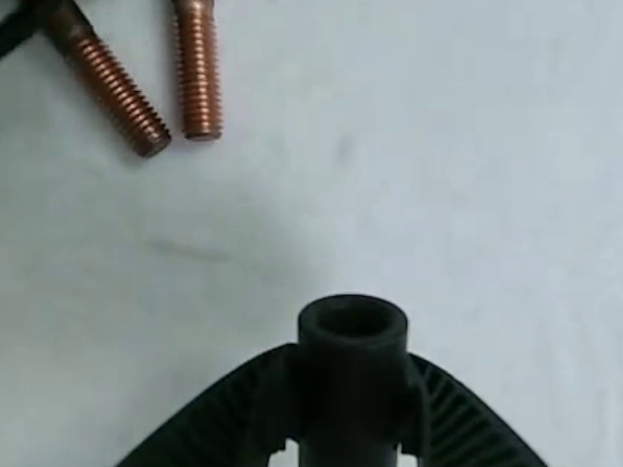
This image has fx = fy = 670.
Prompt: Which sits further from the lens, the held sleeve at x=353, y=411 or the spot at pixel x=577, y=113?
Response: The spot at pixel x=577, y=113 is further.

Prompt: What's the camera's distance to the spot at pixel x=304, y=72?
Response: It's 164 mm away.

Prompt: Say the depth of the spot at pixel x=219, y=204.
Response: Roughly 161 mm.

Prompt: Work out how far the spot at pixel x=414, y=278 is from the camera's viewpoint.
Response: Around 160 mm.

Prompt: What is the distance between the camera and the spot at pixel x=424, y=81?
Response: 164 mm, roughly.

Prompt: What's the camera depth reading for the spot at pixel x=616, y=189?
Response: That's 162 mm.

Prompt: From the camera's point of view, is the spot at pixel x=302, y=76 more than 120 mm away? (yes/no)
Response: yes

